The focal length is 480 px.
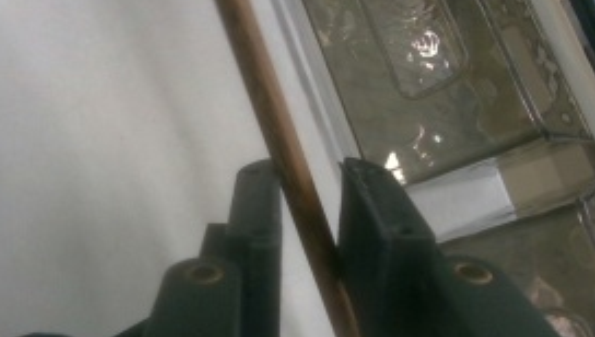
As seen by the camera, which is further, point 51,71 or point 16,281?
point 51,71

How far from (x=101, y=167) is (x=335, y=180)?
0.364ft

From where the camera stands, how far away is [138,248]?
0.379 ft

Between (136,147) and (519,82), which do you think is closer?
(136,147)

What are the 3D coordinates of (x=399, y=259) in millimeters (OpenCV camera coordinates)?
(15, 13, 72)

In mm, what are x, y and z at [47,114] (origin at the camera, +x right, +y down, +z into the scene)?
(-59, -13, 109)

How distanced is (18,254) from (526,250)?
6.76 inches

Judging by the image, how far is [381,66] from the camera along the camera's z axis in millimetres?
215

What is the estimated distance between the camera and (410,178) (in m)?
0.213

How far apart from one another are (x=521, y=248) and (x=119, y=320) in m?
0.150

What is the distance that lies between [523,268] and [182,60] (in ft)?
0.485

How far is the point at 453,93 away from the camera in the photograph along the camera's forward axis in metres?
0.197

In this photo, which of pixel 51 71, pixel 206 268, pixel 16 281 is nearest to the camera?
pixel 206 268

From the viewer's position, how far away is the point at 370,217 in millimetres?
78

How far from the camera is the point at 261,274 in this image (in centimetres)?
7.1

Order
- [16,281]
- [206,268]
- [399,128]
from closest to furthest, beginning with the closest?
1. [206,268]
2. [16,281]
3. [399,128]

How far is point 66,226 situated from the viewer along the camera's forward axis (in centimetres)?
10.3

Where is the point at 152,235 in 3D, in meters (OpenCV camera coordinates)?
(-0.037, 0.017, 0.120)

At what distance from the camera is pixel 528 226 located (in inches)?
7.33

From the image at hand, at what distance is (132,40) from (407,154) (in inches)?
4.92

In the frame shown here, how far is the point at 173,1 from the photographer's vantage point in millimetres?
163

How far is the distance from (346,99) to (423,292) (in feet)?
0.530

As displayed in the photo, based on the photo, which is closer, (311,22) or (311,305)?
(311,305)
